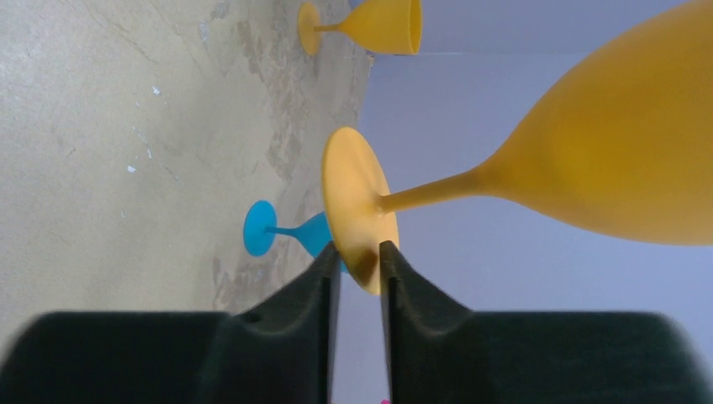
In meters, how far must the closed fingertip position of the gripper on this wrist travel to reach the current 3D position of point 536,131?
0.077

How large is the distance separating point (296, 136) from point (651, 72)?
48.8 centimetres

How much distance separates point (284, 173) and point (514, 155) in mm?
434

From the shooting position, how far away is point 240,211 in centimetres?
43.9

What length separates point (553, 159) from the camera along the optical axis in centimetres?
11.9

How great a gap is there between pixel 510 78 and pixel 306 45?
47.0 centimetres

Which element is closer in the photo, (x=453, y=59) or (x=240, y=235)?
(x=240, y=235)

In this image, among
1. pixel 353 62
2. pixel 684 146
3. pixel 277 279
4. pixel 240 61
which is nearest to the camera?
pixel 684 146

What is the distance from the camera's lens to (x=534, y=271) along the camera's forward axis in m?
0.655

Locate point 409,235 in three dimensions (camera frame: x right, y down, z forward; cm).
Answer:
(9.1, 5.4, 73.4)

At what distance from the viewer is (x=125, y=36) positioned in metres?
0.281

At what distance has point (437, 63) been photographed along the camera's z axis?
844 mm

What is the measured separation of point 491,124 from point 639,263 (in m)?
0.367

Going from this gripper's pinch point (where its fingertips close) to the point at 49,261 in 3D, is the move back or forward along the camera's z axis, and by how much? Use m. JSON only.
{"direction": "forward", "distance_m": 0.096}

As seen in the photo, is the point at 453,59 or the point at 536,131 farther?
the point at 453,59

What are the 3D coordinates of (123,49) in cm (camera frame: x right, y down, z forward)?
(-18.6, -12.3, 28.0)

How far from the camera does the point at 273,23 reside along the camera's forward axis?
467 mm

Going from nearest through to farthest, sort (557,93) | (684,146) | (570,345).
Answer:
(570,345) < (684,146) < (557,93)

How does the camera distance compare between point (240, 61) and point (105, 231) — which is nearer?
point (105, 231)

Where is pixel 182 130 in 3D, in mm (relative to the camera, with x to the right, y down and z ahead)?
(-171, -73, 344)

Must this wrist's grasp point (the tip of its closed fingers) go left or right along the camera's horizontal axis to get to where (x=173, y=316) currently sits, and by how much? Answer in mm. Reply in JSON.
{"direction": "left", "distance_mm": 16}

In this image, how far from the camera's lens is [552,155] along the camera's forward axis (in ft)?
0.390

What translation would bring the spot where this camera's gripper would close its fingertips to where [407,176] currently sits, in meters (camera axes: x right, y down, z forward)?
(0.095, -0.082, 0.626)

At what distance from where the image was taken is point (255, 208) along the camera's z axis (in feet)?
1.527

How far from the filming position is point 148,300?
325mm

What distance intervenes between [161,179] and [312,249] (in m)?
0.176

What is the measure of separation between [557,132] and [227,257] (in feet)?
1.277
